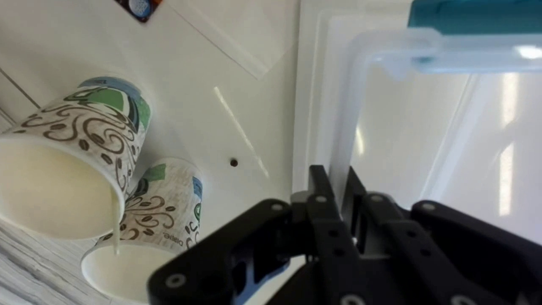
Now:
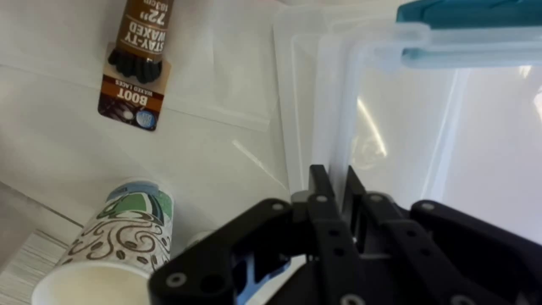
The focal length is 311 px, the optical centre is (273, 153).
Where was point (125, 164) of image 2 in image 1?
[110, 55]
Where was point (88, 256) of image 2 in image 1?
[45, 134]
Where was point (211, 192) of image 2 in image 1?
[195, 119]
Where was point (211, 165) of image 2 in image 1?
[205, 89]
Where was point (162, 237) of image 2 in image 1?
[133, 145]
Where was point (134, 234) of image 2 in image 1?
[103, 130]
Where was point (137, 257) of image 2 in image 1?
[101, 154]
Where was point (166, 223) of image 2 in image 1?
[139, 132]
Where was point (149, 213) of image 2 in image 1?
[125, 115]
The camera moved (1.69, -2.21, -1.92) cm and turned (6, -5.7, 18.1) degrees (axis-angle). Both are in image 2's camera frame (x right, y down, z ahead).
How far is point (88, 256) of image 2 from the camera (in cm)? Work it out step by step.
In image 1: (45, 134)
Lens distortion: small
Without the rotation = (45, 134) rotated by (-6, 5.7, -18.1) degrees = (97, 230)
Shift in y = 230 − 256 = -26 px
Pixels from centre = 230 − 153 = 77 px
Depth = (focal length × move down − pixels from centre × move ahead) / shift = (311 × (-2.21) − 77 × (-1.92)) / (-26) = (-687.31 − (-147.84)) / (-26) = -539.47 / (-26) = 20.7 cm
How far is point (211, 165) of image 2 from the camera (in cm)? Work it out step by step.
In image 1: (205, 89)
Lens distortion: small
Without the rotation = (205, 89) rotated by (-6, 5.7, -18.1) degrees = (226, 141)
Shift in y = 141 − 165 = -24 px
Pixels from centre = 141 − 153 = -12 px
Depth = (focal length × move down − pixels from centre × move ahead) / shift = (311 × (-2.21) − (-12) × (-1.92)) / (-24) = (-687.31 − 23.04) / (-24) = -710.35 / (-24) = 29.6 cm
